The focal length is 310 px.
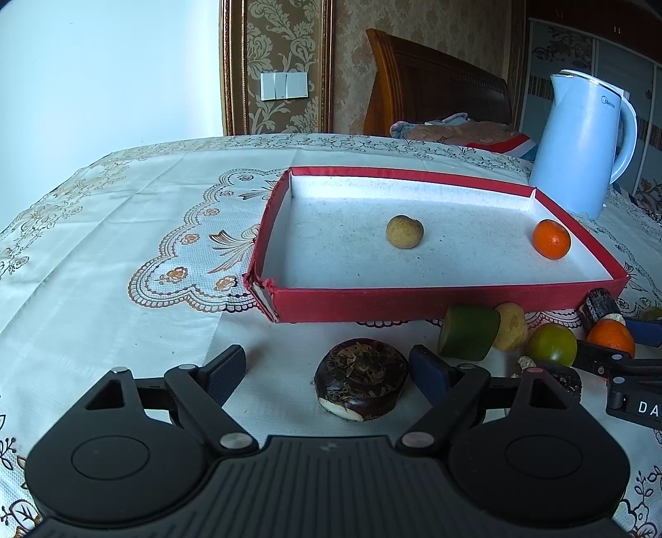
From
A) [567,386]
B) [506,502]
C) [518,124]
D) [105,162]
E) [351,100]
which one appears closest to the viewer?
[506,502]

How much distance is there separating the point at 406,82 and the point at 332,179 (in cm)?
109.2

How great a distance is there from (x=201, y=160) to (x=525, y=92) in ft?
12.168

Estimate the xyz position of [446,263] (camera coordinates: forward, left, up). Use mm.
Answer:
(239, -96, 10)

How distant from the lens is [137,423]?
0.057 meters

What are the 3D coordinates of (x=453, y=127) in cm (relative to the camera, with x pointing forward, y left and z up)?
(118.5, -55.9, 65.9)

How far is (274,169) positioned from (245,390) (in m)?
0.336

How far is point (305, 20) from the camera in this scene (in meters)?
0.742

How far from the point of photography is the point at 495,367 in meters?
0.158

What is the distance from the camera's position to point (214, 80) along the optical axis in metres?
0.694

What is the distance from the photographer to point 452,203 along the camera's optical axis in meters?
0.329

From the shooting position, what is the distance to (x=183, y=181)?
37.5 centimetres

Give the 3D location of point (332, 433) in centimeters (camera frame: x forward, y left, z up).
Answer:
(13.0, -0.2, -7.2)

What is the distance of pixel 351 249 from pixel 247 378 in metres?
0.136

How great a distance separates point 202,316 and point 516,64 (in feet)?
10.703

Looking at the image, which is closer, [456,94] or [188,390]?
[188,390]

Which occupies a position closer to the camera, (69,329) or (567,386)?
(567,386)

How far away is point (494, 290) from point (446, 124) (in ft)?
4.664

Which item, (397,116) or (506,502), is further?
(397,116)

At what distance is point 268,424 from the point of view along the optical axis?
13.1 cm

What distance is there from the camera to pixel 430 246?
0.257m

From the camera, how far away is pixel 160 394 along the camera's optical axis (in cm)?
8.1

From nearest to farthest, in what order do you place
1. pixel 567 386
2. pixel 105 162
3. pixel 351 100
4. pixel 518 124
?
pixel 567 386 < pixel 105 162 < pixel 351 100 < pixel 518 124
